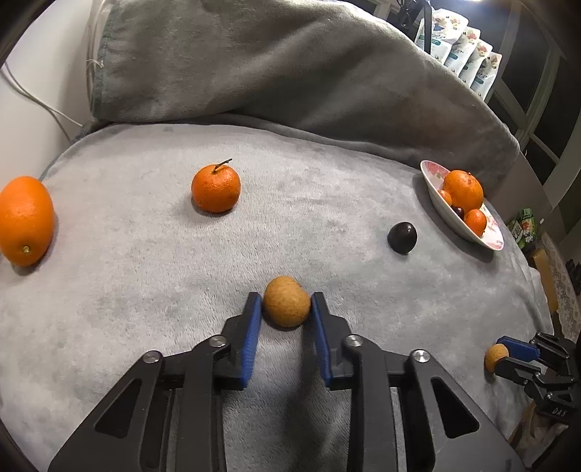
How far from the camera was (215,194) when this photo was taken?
144 millimetres

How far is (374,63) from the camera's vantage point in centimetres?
20.2

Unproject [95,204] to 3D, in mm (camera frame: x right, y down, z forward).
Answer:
(-157, -30, 132)

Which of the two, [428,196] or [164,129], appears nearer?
[164,129]

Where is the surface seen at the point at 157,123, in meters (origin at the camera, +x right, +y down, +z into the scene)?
(-0.164, -0.148, 0.220)

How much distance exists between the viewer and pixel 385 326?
129 millimetres

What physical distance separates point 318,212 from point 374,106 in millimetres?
194

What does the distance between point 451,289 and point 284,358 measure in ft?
0.551

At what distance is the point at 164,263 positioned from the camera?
122 millimetres

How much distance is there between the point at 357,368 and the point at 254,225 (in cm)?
11.8

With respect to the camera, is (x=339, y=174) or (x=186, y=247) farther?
(x=339, y=174)

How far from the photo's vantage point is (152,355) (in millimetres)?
65

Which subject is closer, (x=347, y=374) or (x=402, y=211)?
(x=347, y=374)

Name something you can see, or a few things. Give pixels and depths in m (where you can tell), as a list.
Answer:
- stemmed mandarin [215,188]: 0.143 m
- small brown fruit [286,306]: 0.108 m
- grey blanket [163,276]: 0.117 m
- dark plum [402,237]: 0.170 m
- oval orange [24,220]
- blanket-covered backrest [291,65]: 0.194 m

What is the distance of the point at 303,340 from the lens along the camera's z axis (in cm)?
11.3

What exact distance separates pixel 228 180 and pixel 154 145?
12.4cm

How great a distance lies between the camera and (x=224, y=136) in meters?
0.226

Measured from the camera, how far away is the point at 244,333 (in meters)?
0.086
